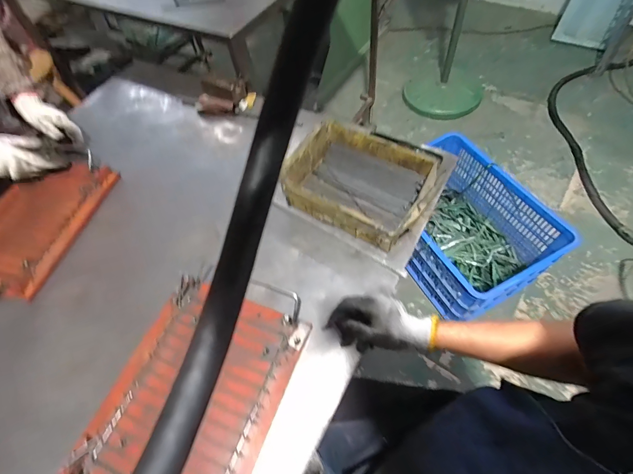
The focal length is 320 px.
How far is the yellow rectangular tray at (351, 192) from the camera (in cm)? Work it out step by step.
Opposite edges: (295, 149), (425, 210)
Actual span: about 26.9 cm
Span in the image = sqrt((425 - 295)^2 + (210 - 149)^2) = 144 px
Depth = focal length * actual span / span in the image = 320 * 26.9 / 144 = 59.8 cm
